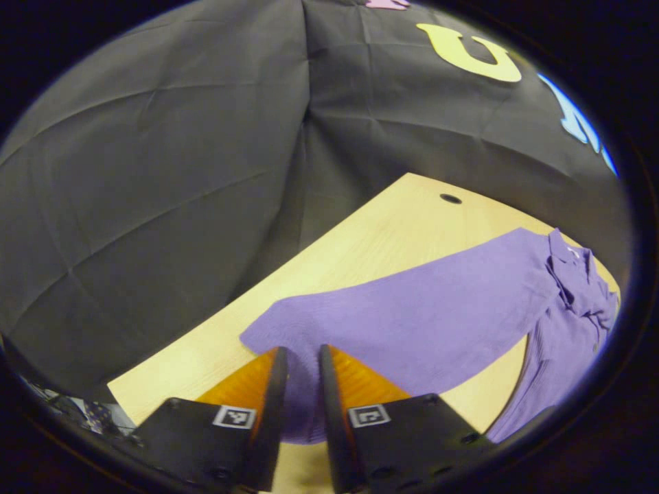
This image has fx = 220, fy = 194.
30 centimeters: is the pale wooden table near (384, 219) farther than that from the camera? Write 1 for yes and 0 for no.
1
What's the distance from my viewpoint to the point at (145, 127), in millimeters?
314 millimeters or so.
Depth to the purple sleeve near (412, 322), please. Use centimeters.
I'd say 16.8 centimeters.
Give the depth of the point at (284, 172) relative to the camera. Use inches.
It's 30.6 inches away.
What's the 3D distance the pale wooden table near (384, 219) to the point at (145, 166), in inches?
Estimated: 22.3 inches.
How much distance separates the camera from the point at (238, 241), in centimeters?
Its depth is about 70.1 centimeters.
